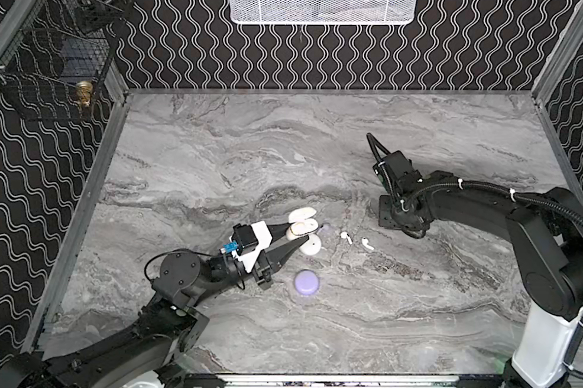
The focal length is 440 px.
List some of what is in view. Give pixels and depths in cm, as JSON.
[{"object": "purple round disc", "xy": [306, 281], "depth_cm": 88.5}, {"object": "brass fitting in basket", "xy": [83, 88], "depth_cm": 82.6}]
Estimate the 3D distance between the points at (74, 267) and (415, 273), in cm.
70.6
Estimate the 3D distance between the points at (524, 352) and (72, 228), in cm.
95.6
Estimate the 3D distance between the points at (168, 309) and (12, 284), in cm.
38.0
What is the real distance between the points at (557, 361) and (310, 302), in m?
0.432
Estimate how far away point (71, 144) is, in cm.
102.8
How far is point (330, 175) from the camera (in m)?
1.060
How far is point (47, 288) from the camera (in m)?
0.939
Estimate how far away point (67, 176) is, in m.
1.018
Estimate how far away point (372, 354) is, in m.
0.818
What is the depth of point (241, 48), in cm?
117.3
